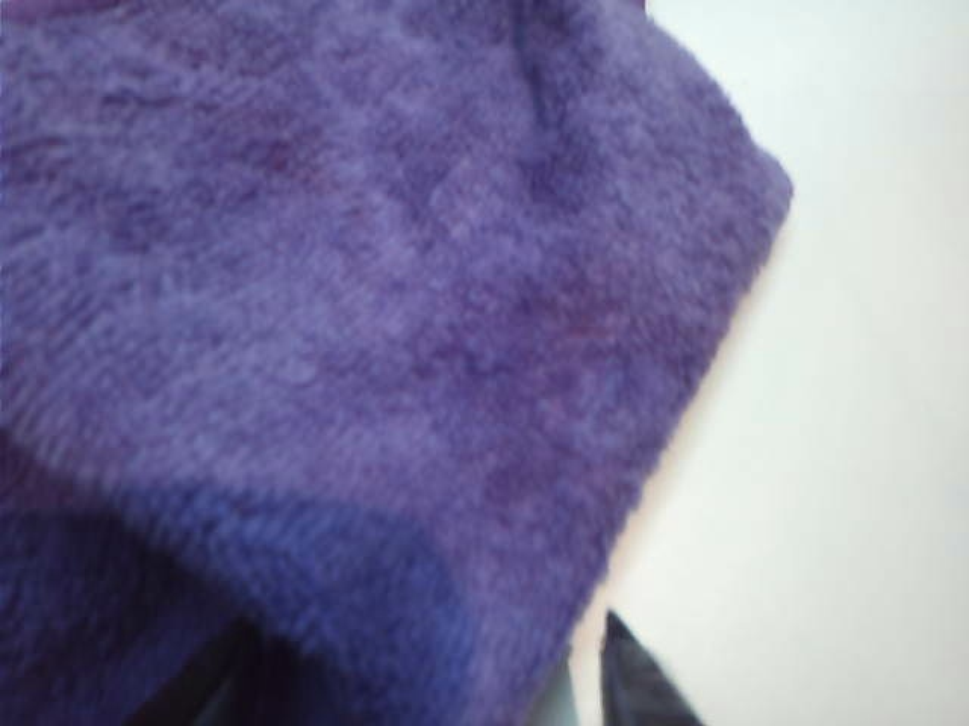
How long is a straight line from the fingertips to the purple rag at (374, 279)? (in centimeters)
6.2
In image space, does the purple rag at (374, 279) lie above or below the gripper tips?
above
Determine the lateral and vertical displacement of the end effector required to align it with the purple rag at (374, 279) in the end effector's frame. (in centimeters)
left: 1.3, then up: 3.3
